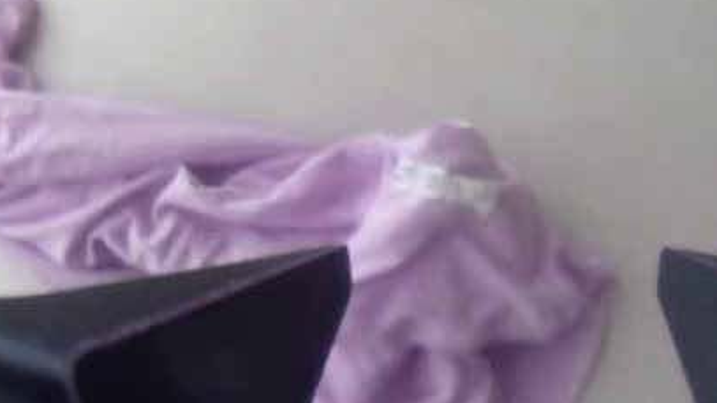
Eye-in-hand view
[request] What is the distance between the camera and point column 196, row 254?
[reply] 29.8 cm
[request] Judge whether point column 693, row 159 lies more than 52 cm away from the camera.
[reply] no
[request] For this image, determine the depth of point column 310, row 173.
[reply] 30.5 cm
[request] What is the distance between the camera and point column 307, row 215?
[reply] 30.8 cm
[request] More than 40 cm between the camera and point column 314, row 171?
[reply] no
